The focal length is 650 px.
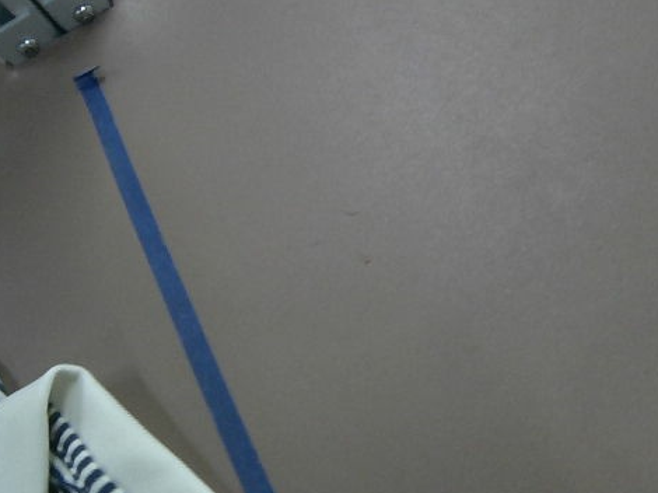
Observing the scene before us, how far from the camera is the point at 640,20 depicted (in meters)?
0.261

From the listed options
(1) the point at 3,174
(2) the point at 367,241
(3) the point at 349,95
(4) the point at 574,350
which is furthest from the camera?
(1) the point at 3,174

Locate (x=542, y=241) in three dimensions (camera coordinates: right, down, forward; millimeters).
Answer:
(76, -2, 236)

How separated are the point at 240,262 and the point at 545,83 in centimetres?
13.9

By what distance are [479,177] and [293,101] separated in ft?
0.286

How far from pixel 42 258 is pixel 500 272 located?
19.4 centimetres

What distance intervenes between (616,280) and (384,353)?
82mm

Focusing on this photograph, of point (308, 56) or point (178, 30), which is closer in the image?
point (308, 56)

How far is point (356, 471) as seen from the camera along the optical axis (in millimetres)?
219

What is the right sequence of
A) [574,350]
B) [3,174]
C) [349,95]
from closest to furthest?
[574,350] < [349,95] < [3,174]

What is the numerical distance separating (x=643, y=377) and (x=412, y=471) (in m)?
0.079

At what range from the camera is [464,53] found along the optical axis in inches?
10.72

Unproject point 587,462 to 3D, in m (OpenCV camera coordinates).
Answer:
(0.080, 0.067, 0.206)

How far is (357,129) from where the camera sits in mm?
270

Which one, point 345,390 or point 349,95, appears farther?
point 349,95

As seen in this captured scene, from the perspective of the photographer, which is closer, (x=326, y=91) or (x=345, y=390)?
(x=345, y=390)

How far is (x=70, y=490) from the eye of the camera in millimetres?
237

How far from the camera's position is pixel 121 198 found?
0.930 ft

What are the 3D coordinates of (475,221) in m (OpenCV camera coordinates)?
(0.054, -0.009, 0.244)

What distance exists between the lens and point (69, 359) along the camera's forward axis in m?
0.262

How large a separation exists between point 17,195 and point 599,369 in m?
0.257

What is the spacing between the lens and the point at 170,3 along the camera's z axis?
0.319 metres

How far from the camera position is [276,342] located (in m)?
0.243
